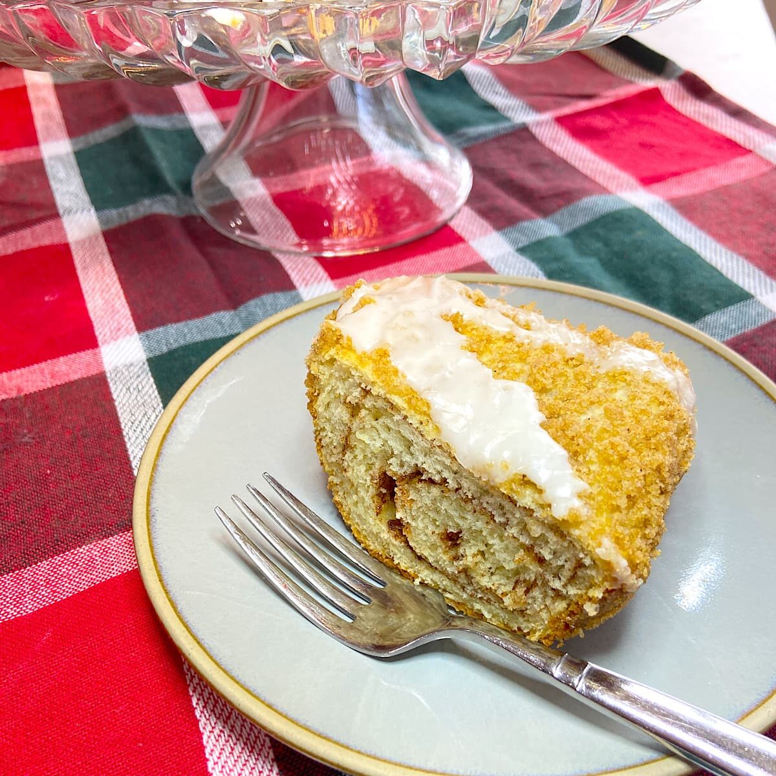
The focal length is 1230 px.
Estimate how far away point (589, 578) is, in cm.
27.4
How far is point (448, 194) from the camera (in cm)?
46.4
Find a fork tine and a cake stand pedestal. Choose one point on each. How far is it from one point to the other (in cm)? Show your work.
Fork tine: pixel (282, 579), depth ≈ 29.4 cm
Cake stand pedestal: pixel (330, 169), depth ≈ 47.2 cm
Offset in the image plane ≈ 13.0 cm
Depth offset = 47.2 − 29.4 = 17.8 cm
Distance = √(offset in the image plane² + depth offset²) = √(13.0² + 17.8²) = 22.0 cm
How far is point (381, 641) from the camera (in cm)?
28.5
